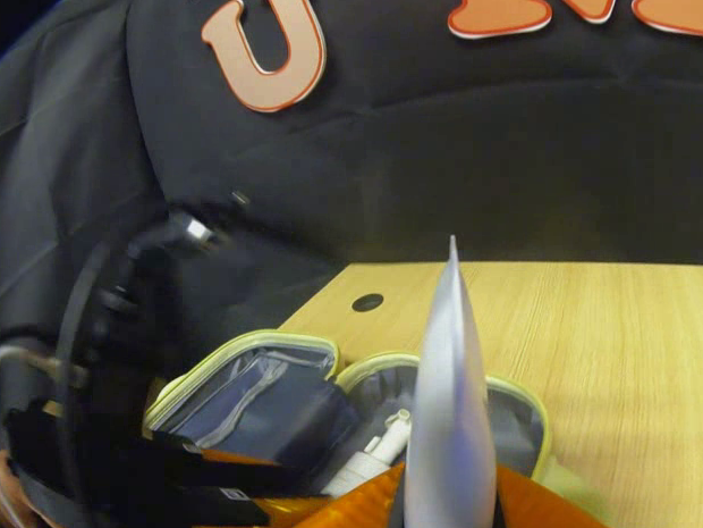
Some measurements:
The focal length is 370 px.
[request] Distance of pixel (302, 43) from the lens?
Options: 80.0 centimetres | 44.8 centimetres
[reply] 44.8 centimetres
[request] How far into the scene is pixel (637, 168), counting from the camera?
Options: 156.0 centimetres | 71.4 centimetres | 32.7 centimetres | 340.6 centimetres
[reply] 32.7 centimetres
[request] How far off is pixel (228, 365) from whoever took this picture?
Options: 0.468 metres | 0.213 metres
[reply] 0.468 metres
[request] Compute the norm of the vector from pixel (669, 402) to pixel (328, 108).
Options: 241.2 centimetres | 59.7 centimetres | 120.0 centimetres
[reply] 59.7 centimetres
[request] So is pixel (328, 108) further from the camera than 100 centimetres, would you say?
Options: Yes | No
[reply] No
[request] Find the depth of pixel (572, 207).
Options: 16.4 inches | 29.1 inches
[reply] 16.4 inches
